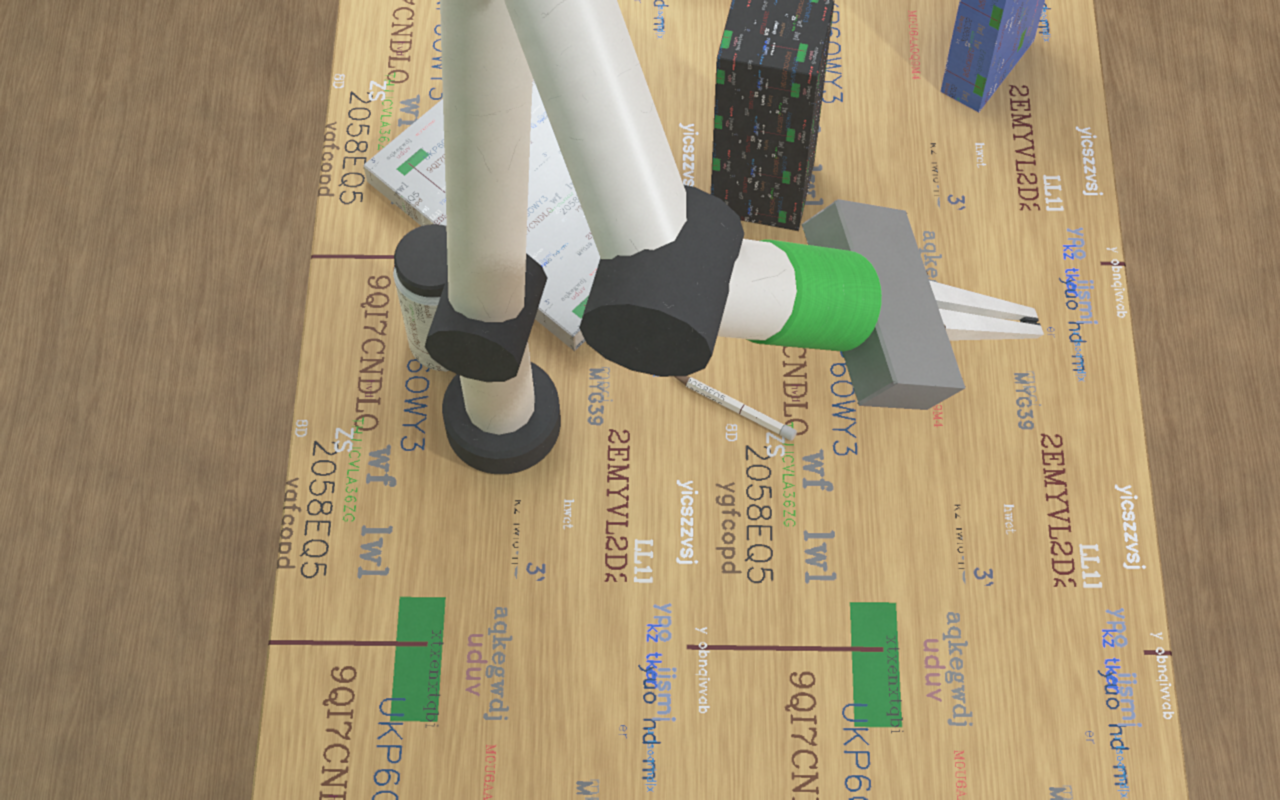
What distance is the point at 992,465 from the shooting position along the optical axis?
1.480 m

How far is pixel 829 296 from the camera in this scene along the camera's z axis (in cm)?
102.3

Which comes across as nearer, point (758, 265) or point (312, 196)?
point (758, 265)

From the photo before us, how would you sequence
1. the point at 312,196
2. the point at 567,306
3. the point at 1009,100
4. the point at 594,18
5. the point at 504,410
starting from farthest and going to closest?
the point at 312,196 → the point at 1009,100 → the point at 567,306 → the point at 504,410 → the point at 594,18

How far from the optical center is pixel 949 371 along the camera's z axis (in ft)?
3.549

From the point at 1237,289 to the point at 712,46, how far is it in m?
1.016

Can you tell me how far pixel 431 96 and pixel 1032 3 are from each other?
0.500m

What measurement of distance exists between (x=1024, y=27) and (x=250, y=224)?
117.9cm

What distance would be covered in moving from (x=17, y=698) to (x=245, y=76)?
872 millimetres

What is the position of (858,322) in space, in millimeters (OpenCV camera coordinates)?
(116, -41, 1043)

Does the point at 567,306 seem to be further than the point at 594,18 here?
Yes

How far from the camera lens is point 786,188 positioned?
60.22 inches

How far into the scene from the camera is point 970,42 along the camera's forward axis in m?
1.569

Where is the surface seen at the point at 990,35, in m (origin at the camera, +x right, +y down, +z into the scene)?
(0.277, -0.288, 1.548)

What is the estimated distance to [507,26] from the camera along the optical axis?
1029 millimetres

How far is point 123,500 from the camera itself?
2.287 meters

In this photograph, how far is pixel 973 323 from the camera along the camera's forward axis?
1.133 meters

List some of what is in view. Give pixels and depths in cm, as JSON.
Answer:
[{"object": "pencil", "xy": [738, 407], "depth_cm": 149.5}]
